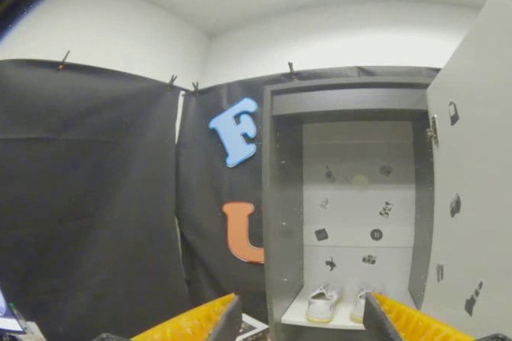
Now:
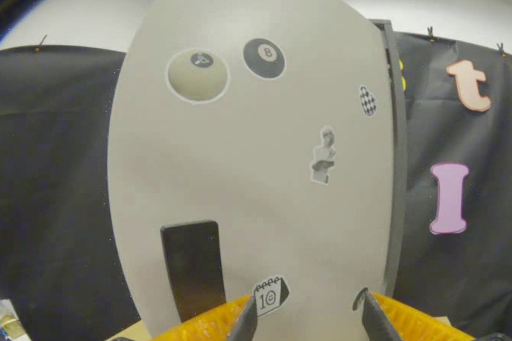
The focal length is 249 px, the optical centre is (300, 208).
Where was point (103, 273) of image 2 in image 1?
[140, 303]
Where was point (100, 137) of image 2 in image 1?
[137, 167]
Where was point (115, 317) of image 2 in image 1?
out of view
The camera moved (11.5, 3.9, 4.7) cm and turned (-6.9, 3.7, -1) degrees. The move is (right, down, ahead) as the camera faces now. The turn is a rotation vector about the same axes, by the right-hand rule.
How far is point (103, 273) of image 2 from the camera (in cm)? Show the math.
In image 1: (140, 303)
Lens distortion: too large to triangulate
Depth ≈ 87.8 cm
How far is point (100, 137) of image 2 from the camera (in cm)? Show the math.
In image 1: (137, 167)
Lens distortion: too large to triangulate
Depth ≈ 82.5 cm
